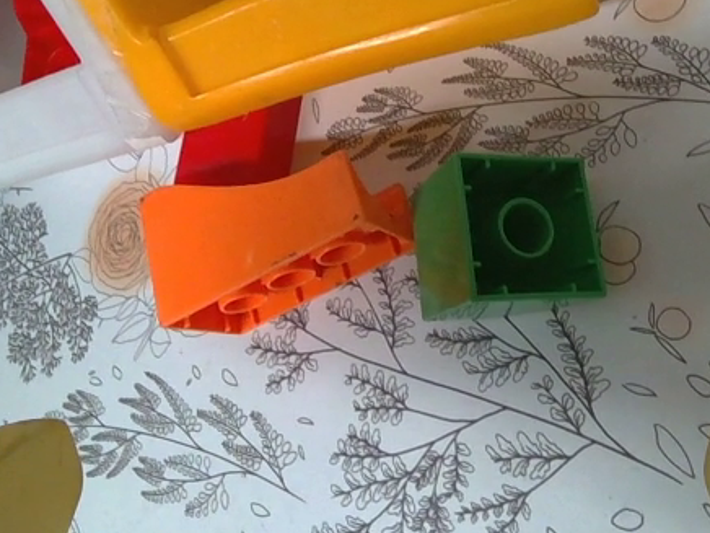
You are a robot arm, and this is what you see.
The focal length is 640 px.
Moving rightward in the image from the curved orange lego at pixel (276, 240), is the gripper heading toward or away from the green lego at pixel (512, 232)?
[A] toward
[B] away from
A
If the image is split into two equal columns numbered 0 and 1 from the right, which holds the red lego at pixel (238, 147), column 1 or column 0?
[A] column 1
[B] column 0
A
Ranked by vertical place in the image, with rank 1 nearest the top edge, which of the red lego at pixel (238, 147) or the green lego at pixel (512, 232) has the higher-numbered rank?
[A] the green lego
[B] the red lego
A
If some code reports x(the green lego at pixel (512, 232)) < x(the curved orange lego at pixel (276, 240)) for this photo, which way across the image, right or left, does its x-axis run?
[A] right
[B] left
B
